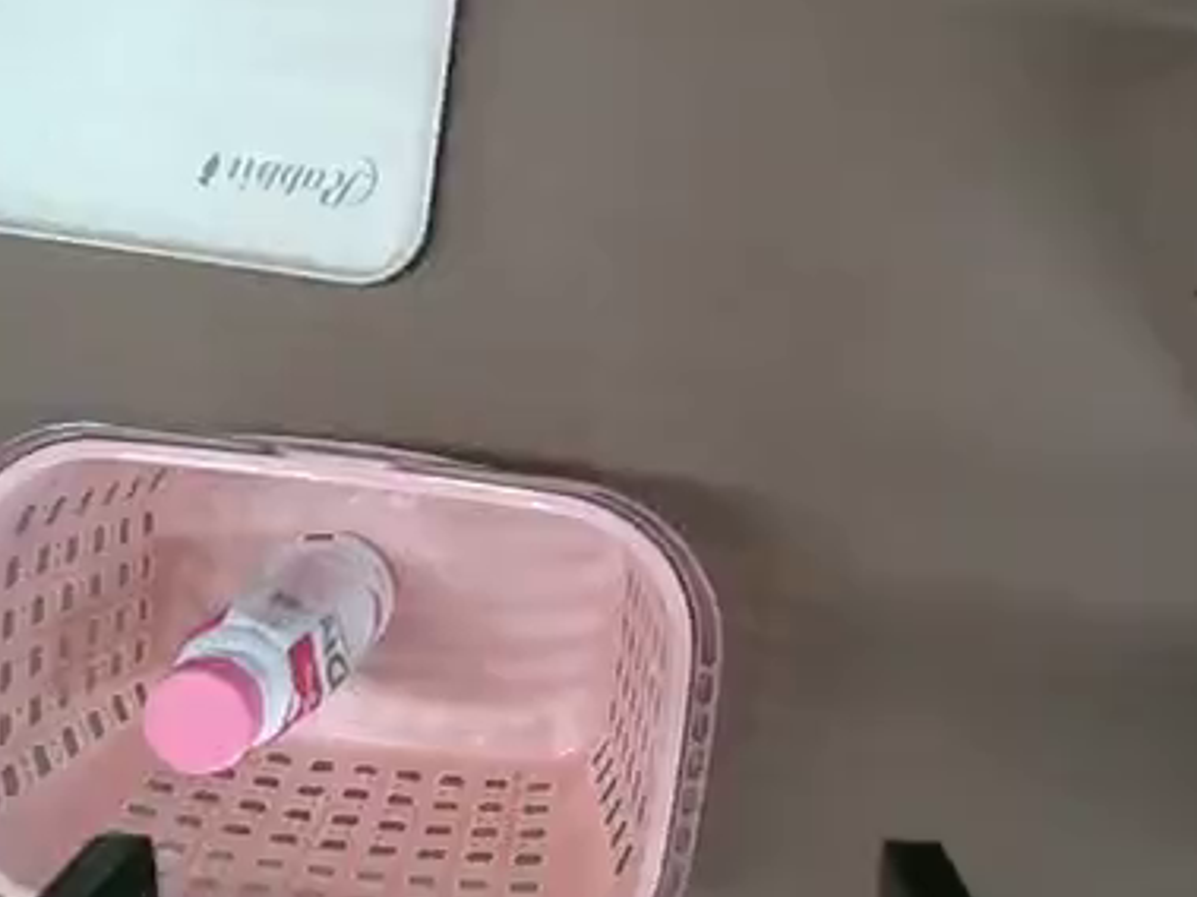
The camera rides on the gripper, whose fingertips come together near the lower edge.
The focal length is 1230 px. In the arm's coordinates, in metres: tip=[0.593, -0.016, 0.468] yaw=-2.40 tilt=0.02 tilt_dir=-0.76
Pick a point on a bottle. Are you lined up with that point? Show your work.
Bottle: pixel (295, 633)
Spot straight below the gripper: (585, 513)
Error right in the image ≈ -0.115 m
Error up in the image ≈ -0.050 m
Image right, in the arm's axes = (cos(yaw), sin(yaw)) = (cos(-2.40), sin(-2.40)) = (-0.737, -0.675)
Image up, in the arm's axes = (-sin(yaw), cos(yaw)) = (0.675, -0.737)
Move = error right × image right + error up × image up = -0.115 × (-0.737, -0.675) + (-0.050) × (0.675, -0.737) = (0.051, 0.114) m
Goal = tip + move = (0.593, -0.016) + (0.051, 0.114) = (0.644, 0.098) m
Length of the move = √(0.051² + 0.114²) = 0.125 m
Lined up (within 0.02 m)? 0.125 ≥ 0.02, so no
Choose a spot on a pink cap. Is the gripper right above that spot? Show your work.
Pink cap: pixel (203, 712)
Spot straight below the gripper: (585, 513)
Error right in the image ≈ -0.134 m
Error up in the image ≈ -0.065 m
Image right, in the arm's axes = (cos(yaw), sin(yaw)) = (cos(-2.40), sin(-2.40)) = (-0.737, -0.675)
Image up, in the arm's axes = (-sin(yaw), cos(yaw)) = (0.675, -0.737)
Move = error right × image right + error up × image up = -0.134 × (-0.737, -0.675) + (-0.065) × (0.675, -0.737) = (0.055, 0.138) m
Goal = tip + move = (0.593, -0.016) + (0.055, 0.138) = (0.648, 0.122) m
Length of the move = √(0.055² + 0.138²) = 0.149 m
Lined up (within 0.02 m)? 0.149 ≥ 0.02, so no
